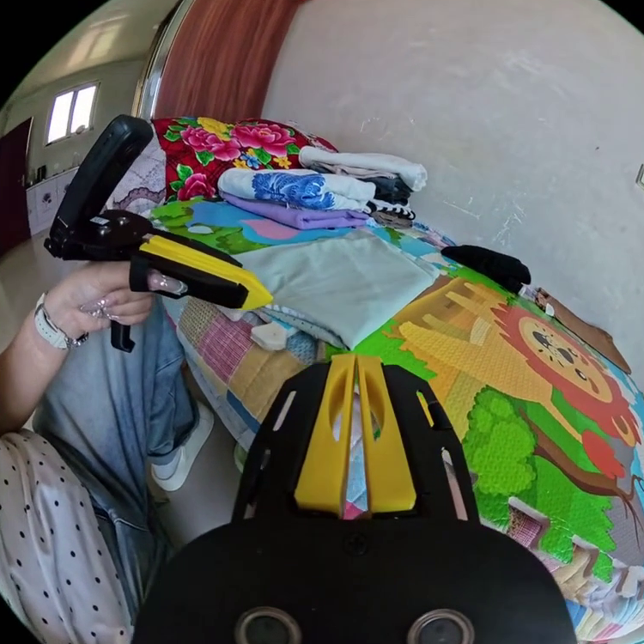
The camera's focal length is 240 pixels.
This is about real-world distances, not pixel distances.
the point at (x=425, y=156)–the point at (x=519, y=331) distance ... 45 inches
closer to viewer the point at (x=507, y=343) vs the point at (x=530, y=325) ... the point at (x=507, y=343)
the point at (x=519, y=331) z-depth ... 17 inches
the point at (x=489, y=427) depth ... 8 inches
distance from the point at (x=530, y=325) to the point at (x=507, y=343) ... 9 inches
